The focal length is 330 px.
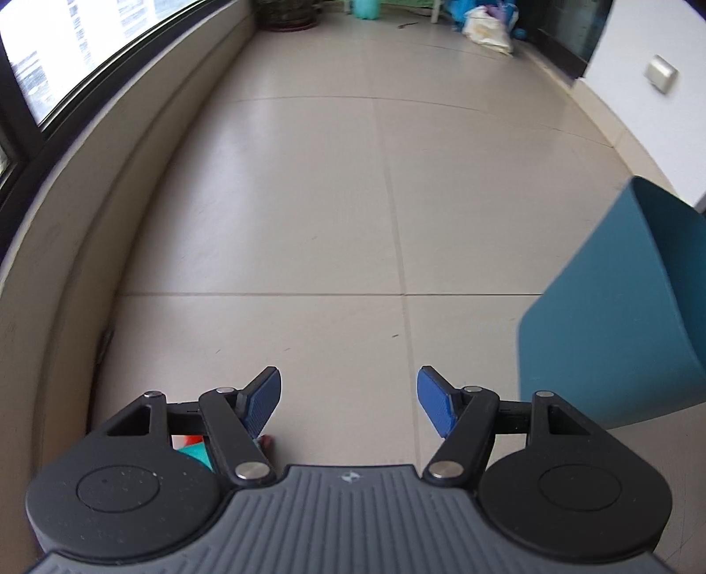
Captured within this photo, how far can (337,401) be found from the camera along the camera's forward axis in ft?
1.292

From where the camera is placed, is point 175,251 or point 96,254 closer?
point 96,254

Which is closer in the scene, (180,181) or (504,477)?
(504,477)

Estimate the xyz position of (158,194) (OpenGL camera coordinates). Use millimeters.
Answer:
(-384, 197, -549)

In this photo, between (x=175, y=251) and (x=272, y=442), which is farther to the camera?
(x=175, y=251)

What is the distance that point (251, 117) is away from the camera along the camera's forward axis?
0.682 m

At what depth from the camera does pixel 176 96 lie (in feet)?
1.925

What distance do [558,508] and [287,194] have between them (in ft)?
1.893

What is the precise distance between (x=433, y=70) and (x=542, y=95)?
17.48 inches

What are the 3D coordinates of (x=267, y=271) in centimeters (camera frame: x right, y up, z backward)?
(-12.6, 3.4, -47.8)

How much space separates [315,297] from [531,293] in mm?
350

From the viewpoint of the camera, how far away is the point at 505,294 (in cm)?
48.4

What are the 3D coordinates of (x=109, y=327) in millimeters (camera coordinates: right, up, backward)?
(-381, -51, -411)

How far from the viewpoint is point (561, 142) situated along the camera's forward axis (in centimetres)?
74.5

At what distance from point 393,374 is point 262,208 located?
13.69 inches

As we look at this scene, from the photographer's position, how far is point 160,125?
54.5 cm

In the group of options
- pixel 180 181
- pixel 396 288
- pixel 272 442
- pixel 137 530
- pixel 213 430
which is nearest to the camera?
pixel 137 530

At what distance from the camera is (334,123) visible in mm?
673

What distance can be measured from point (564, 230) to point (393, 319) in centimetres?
42.7

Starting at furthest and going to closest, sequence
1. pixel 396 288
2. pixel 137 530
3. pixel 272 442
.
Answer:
pixel 396 288 > pixel 272 442 > pixel 137 530

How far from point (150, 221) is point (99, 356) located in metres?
0.265

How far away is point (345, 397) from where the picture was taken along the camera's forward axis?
1.304ft

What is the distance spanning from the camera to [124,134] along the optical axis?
42.8 centimetres
